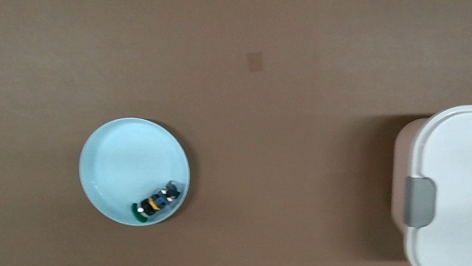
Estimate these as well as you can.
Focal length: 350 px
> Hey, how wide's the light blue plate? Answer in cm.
around 18.8cm
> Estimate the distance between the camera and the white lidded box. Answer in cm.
around 44.3cm
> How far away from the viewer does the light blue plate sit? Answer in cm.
around 59.6cm
